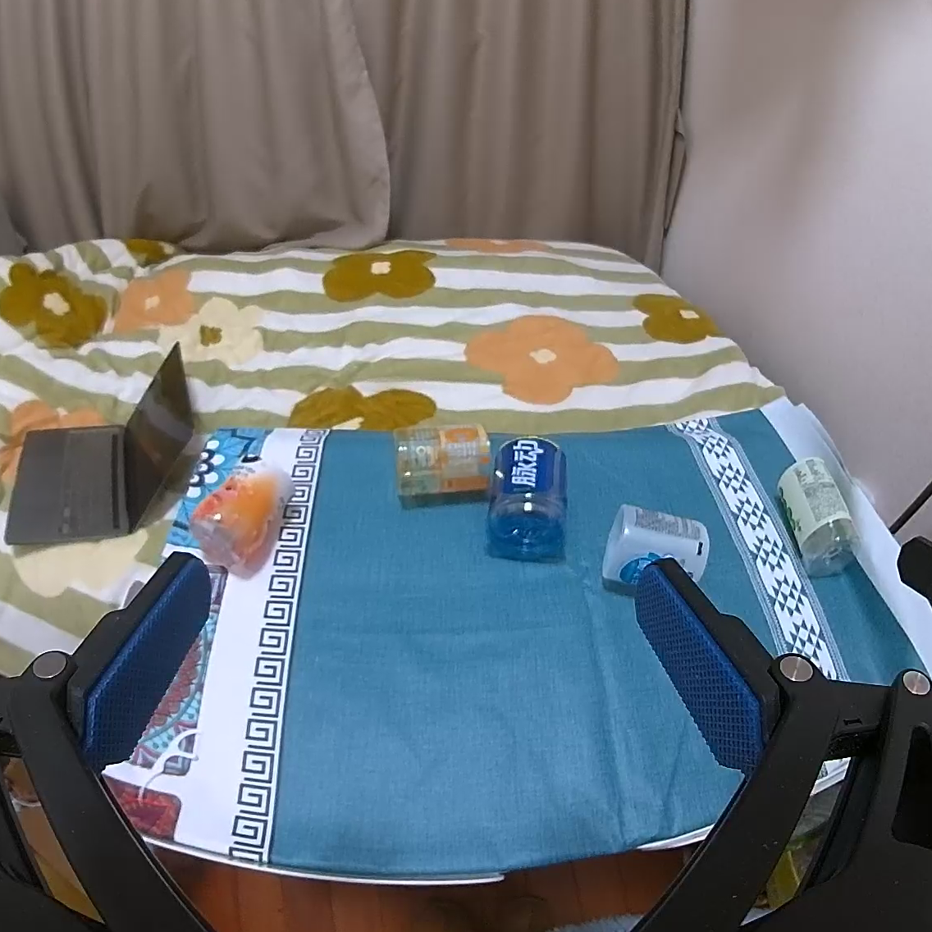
### I'd like the real length of the blue cup near (528, 507), please. Give it in cm. Just the number.
10.3

### Is the blue cup near (528, 507) more than 3 centimeters in width?
yep

### Which one is farther, camera-wise: the orange-filled cup near (243, 517) or the open laptop?
open laptop

### Compare the depth of the flowered quilt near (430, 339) and the blue cup near (528, 507). Which is farther?
flowered quilt

